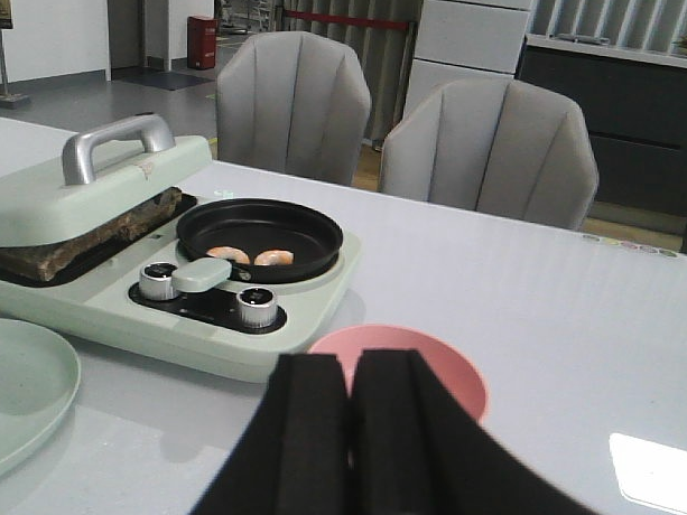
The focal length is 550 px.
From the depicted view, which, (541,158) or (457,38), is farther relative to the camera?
(457,38)

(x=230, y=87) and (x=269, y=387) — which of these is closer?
(x=269, y=387)

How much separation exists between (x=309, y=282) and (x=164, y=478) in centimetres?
20.2

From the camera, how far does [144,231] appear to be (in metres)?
0.548

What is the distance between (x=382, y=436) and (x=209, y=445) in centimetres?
34.2

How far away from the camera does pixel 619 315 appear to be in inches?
25.74

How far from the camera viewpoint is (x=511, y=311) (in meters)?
0.628

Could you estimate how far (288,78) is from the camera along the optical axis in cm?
176.9

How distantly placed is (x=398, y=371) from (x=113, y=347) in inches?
16.83

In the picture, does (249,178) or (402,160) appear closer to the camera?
(249,178)

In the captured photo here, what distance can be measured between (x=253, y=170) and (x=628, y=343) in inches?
24.78

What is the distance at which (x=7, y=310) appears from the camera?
1.494 feet

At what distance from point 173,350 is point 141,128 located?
8.80 inches

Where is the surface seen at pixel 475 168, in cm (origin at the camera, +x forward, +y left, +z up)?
(133.3, -31.9, 21.5)

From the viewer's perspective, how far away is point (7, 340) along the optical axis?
1.477 feet

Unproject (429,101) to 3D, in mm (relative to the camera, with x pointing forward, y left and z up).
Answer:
(1297, -203, 369)

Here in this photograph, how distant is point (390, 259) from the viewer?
70.9cm

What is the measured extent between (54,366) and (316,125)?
57.26 inches

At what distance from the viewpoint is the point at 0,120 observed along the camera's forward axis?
1033 millimetres

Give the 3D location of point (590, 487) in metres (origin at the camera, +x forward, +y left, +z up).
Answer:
(0.409, -0.178, -0.166)

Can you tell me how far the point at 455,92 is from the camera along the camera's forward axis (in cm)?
130.6

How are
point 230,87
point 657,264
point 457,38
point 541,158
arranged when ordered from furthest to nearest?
point 457,38 → point 230,87 → point 541,158 → point 657,264

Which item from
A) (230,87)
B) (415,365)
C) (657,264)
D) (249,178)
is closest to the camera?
(415,365)
